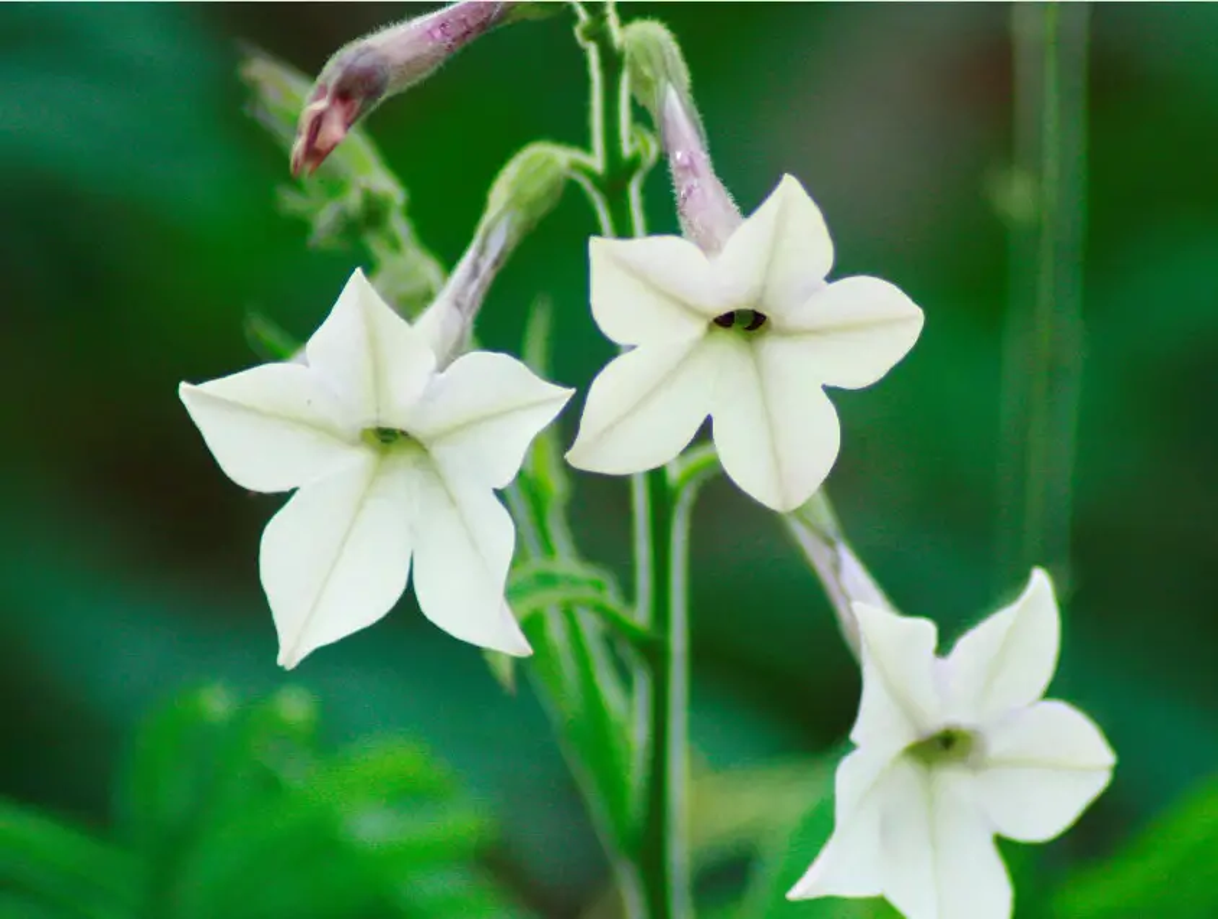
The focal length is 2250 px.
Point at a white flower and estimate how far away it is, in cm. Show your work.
Pixel: (380, 473)
Edges: (313, 335), (484, 647)
Size in the image = sqrt((484 - 313)**2 + (647 - 335)**2) = 356 px
Actual size ~ 4.5 cm
Depth = focal length * actual size / size in the image = 2250 * 4.5 / 356 = 28.4 cm
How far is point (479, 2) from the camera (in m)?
0.292
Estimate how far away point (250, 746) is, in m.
0.355
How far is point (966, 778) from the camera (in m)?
0.305
